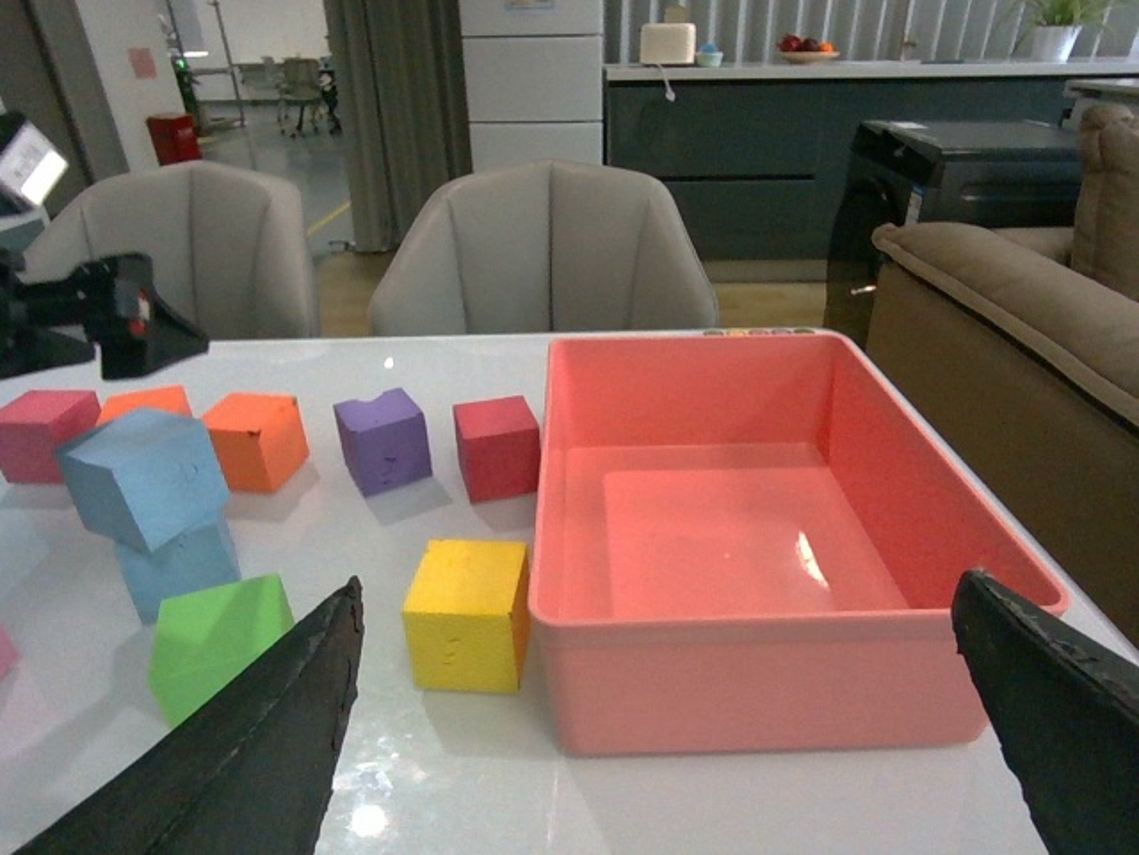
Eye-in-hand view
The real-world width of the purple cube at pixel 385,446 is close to 7 centimeters.
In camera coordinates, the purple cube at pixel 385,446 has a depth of 57 centimeters.
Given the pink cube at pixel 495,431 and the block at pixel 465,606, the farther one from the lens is the pink cube.
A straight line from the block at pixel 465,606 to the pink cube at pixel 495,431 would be 19 centimeters long.
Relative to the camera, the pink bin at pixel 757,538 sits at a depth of 53 centimeters.
